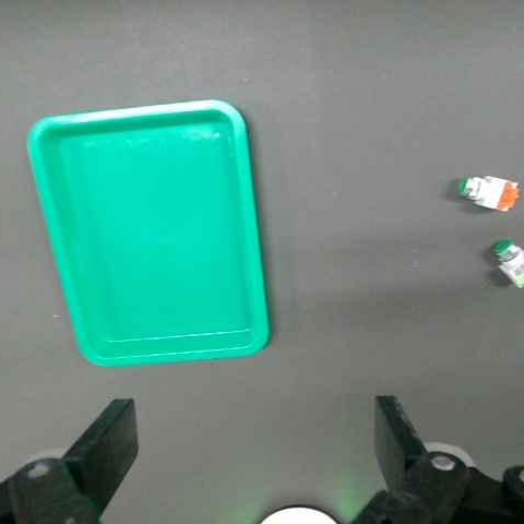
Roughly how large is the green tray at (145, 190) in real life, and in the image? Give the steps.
Actual size ≈ 32.9 cm
Opposite edges: (134, 108), (162, 361)
Size in the image = sqrt((162 - 134)^2 + (361 - 108)^2) = 255 px
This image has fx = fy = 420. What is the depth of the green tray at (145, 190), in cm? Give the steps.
Depth = focal length * actual size / size in the image = 420 * 32.9 / 255 = 54.2 cm
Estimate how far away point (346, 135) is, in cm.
52.5
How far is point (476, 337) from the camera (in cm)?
60.2
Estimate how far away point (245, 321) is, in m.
0.596
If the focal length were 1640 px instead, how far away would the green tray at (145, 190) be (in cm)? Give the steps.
Depth = focal length * actual size / size in the image = 1640 * 32.9 / 255 = 211.6 cm
